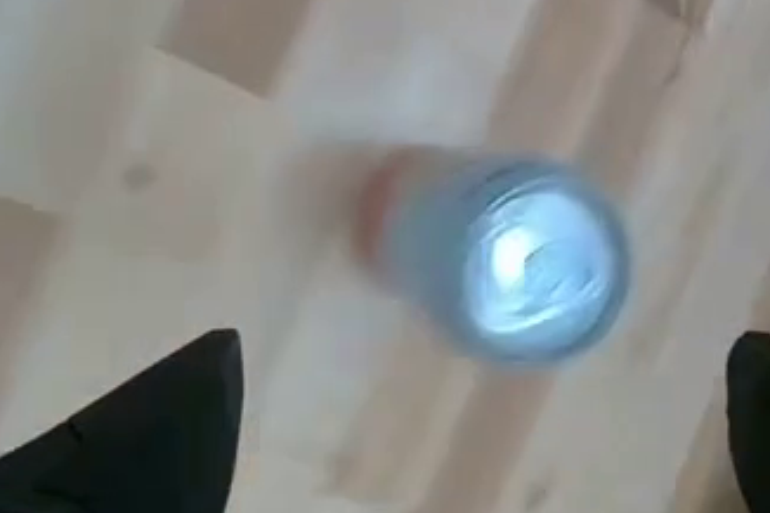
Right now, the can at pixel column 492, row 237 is 10.5 cm from the gripper tips.
